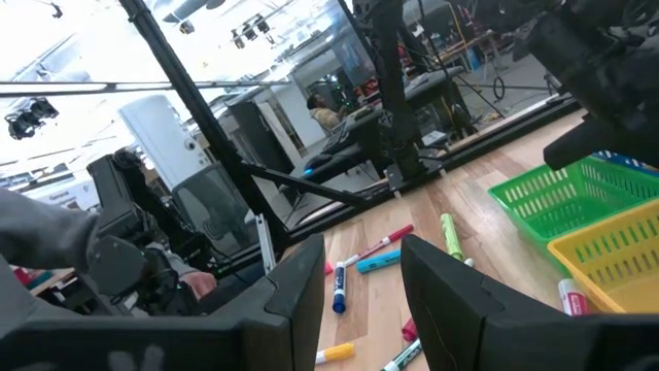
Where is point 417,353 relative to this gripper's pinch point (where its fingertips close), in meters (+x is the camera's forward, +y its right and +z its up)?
(0.214, 0.073, -0.142)

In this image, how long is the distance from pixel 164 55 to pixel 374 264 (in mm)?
616

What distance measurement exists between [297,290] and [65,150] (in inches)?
197.85

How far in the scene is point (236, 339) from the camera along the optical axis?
0.118ft

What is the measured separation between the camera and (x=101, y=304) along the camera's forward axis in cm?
325.4

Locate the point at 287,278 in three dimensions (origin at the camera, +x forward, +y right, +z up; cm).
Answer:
(7.4, -1.0, -2.0)

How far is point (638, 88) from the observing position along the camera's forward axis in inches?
11.84

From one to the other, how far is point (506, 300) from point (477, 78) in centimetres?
436.1

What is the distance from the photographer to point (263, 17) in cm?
399.3

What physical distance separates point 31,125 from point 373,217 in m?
4.714

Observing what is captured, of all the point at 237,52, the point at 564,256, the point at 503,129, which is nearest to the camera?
the point at 564,256

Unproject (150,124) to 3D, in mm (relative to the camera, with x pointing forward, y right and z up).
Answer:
(3529, -1907, 679)

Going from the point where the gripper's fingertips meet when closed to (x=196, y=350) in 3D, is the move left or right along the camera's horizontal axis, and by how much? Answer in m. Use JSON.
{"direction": "left", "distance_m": 0.025}

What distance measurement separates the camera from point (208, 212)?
7.962 feet

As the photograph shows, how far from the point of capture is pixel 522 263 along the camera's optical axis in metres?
0.363

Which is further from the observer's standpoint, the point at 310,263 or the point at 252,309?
the point at 310,263

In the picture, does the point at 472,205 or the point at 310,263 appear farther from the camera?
the point at 472,205

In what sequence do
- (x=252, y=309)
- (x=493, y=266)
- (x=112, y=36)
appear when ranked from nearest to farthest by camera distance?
1. (x=252, y=309)
2. (x=493, y=266)
3. (x=112, y=36)

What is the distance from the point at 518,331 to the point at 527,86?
432.3 centimetres

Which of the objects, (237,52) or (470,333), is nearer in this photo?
(470,333)

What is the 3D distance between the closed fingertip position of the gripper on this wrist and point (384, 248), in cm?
46.4

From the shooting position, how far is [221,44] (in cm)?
405.6

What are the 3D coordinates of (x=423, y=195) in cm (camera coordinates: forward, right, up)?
(67.9, 18.7, -1.4)

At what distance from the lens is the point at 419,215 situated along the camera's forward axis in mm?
599

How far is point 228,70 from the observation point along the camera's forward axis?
4195 millimetres

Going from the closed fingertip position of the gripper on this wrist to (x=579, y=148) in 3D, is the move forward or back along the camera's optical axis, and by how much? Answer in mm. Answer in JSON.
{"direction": "forward", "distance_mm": 203}

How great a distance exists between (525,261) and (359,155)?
0.877 meters
